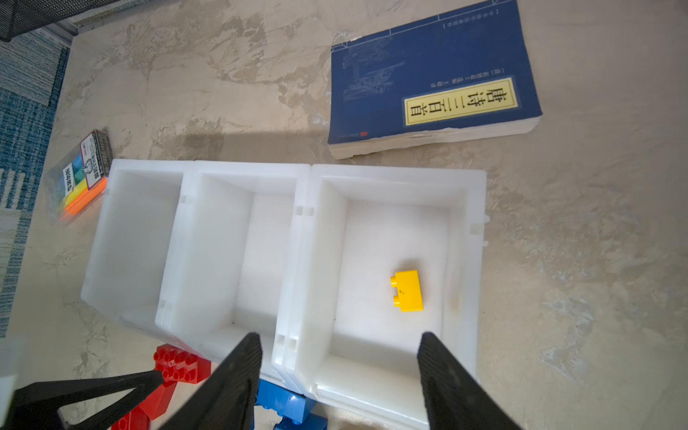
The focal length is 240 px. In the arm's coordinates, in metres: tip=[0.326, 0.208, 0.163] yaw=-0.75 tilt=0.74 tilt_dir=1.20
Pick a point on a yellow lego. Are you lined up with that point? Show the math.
Yellow lego: at (405, 280)
Going straight down, the gripper lands at: (387, 300)
Offset right in the image: about 0.018 m
Offset up in the image: about 0.018 m
Image right, in the arm's axes = (cos(yaw), sin(yaw)) = (cos(-0.75), sin(-0.75)) = (0.732, -0.682)
Image up, in the arm's axes = (-sin(yaw), cos(yaw)) = (0.682, 0.732)
Move = offset right * image right + offset up * image up = 0.018 * (0.732, -0.682) + 0.018 * (0.682, 0.732) = (0.025, 0.001) m
New position = tip + move = (0.326, 0.208) + (0.025, 0.001) = (0.351, 0.209) m
Distance to move = sqrt(0.025^2 + 0.001^2) = 0.025 m
Lined up (within 0.02 m)? 0.025 >= 0.02, so no
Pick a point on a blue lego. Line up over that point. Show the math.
Blue lego: at (292, 406)
Going straight down, the gripper lands at: (387, 300)
Offset right in the image: about -0.084 m
Offset up in the image: about -0.083 m
Image right, in the arm's axes = (cos(yaw), sin(yaw)) = (cos(-0.75), sin(-0.75)) = (0.732, -0.682)
Image up, in the arm's axes = (-sin(yaw), cos(yaw)) = (0.682, 0.732)
Move = offset right * image right + offset up * image up = -0.084 * (0.732, -0.682) + (-0.083) * (0.682, 0.732) = (-0.118, -0.003) m
New position = tip + move = (0.326, 0.208) + (-0.118, -0.003) = (0.208, 0.205) m
Distance to move = sqrt((-0.118)^2 + (-0.003)^2) = 0.118 m
Lined up before the move (within 0.02 m)? 0.118 >= 0.02, so no
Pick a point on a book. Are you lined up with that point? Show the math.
Book: at (431, 81)
Going straight down, the gripper lands at: (387, 300)
Offset right in the image: about 0.054 m
Offset up in the image: about 0.195 m
Image right, in the arm's axes = (cos(yaw), sin(yaw)) = (cos(-0.75), sin(-0.75)) = (0.732, -0.682)
Image up, in the arm's axes = (-sin(yaw), cos(yaw)) = (0.682, 0.732)
Move = offset right * image right + offset up * image up = 0.054 * (0.732, -0.682) + 0.195 * (0.682, 0.732) = (0.173, 0.106) m
New position = tip + move = (0.326, 0.208) + (0.173, 0.106) = (0.499, 0.314) m
Distance to move = sqrt(0.173^2 + 0.106^2) = 0.203 m
Lined up (within 0.02 m)? 0.203 >= 0.02, so no
